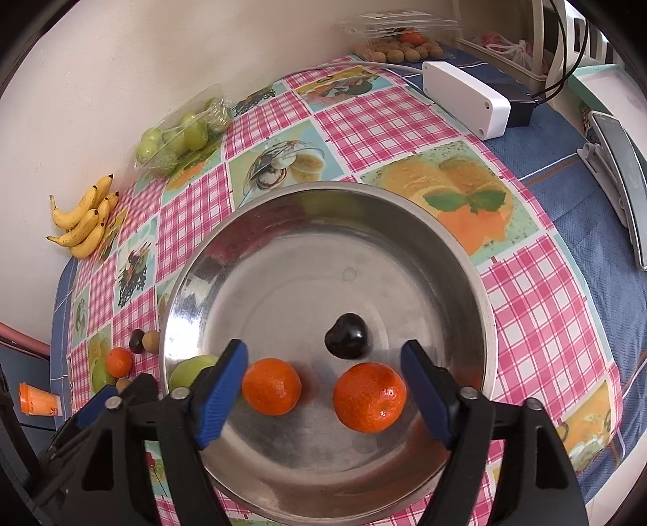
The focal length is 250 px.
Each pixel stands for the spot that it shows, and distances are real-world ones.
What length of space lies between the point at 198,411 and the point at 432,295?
140 millimetres

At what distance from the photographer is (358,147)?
21.8 centimetres

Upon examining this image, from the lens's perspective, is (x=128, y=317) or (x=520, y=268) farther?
(x=128, y=317)

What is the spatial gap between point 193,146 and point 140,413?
0.382 metres

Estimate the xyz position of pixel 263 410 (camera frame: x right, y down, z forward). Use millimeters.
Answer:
(-35, 79, 131)

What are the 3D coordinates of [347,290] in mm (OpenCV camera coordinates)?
(17, 8, 172)

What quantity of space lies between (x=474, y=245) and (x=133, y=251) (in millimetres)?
415

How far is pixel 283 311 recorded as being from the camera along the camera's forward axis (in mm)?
182

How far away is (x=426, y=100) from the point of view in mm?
217

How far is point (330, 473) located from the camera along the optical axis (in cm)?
12.7

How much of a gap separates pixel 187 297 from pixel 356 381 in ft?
0.497

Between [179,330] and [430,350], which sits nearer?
[430,350]

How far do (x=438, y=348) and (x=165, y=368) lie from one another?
20.0 centimetres

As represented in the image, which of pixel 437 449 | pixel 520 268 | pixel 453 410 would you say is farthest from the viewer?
pixel 520 268

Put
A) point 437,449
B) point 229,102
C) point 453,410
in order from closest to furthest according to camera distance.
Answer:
point 453,410 → point 437,449 → point 229,102

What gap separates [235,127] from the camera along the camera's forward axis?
31.8 centimetres

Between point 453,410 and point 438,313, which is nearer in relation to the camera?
point 453,410

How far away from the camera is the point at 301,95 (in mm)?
293

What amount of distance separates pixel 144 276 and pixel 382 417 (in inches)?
12.14

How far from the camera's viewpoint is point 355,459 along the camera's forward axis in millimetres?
128

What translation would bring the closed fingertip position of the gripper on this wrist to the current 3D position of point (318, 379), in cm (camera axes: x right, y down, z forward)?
(-0.3, 3.1, 2.7)

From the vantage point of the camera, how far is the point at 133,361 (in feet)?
0.726

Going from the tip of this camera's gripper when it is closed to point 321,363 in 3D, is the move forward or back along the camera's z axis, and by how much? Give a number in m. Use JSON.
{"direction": "forward", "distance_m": 0.030}

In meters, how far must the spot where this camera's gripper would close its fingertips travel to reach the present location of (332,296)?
0.051

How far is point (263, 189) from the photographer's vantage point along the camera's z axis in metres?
0.236

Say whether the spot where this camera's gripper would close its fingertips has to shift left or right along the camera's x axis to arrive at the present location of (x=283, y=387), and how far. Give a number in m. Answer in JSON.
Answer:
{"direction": "left", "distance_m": 0.024}

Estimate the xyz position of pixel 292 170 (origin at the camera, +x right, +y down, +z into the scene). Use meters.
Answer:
(-0.030, -0.108, 0.232)
